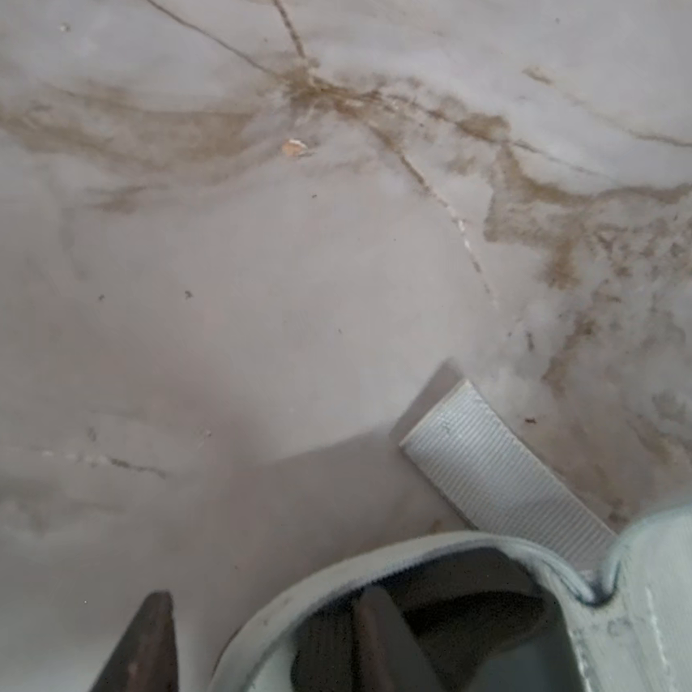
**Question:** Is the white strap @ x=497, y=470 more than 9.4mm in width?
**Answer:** yes

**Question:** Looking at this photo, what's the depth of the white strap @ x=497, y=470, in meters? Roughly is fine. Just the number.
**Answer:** 0.13

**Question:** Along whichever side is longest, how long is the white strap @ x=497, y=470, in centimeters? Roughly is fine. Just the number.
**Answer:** 6

